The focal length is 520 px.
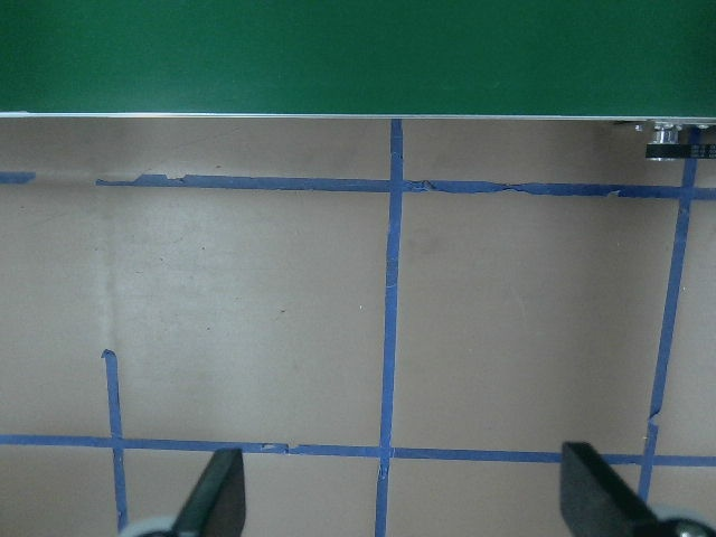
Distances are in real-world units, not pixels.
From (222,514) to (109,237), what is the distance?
0.379 metres

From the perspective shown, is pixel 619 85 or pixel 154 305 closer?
pixel 619 85

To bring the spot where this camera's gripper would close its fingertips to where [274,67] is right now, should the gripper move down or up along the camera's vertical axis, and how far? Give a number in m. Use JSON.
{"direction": "up", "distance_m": 0.192}

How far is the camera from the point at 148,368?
46.7 centimetres

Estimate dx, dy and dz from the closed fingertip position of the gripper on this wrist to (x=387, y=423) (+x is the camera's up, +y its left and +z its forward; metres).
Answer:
(-0.083, -0.013, 0.311)

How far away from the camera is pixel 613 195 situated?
0.429 metres

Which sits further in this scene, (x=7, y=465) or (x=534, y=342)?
(x=7, y=465)

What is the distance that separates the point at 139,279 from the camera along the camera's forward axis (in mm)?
451

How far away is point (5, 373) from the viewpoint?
1.543 ft

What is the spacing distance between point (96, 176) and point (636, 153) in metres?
0.445

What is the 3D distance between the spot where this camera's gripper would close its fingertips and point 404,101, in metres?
0.254

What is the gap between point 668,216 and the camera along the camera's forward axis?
1.412 ft

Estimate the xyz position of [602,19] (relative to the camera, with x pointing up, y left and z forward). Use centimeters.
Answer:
(16.3, -15.8, 33.8)

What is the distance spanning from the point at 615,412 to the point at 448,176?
260 mm

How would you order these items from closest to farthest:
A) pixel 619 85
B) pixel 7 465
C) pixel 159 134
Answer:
pixel 619 85 → pixel 159 134 → pixel 7 465

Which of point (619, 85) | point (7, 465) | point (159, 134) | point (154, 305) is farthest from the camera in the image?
point (7, 465)

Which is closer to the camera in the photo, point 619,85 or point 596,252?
point 619,85

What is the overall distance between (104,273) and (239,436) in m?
0.189

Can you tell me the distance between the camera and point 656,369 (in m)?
0.456

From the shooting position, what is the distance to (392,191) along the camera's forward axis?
0.432 m

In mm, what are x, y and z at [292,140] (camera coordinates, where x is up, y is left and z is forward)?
(105, 55, 426)

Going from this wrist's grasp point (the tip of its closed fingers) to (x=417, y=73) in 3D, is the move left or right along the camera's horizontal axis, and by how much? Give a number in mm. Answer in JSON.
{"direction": "right", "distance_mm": 26}

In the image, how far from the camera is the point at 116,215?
441 mm

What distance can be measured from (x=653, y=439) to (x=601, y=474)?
416mm

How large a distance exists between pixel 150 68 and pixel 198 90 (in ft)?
0.115

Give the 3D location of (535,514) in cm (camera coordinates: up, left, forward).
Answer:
(-22.9, -16.3, 48.5)

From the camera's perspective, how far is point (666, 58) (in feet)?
1.117
